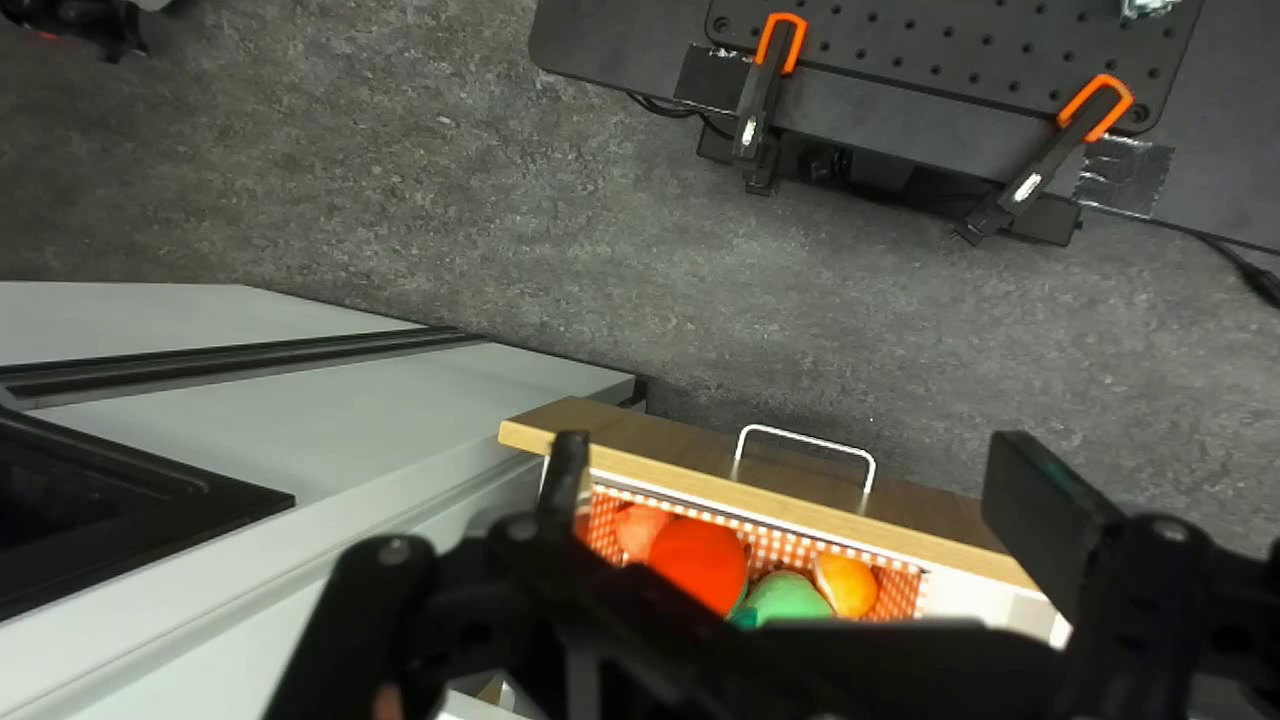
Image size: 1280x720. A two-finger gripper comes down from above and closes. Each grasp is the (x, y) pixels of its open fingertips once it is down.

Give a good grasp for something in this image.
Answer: [[1037, 130], [1082, 165]]

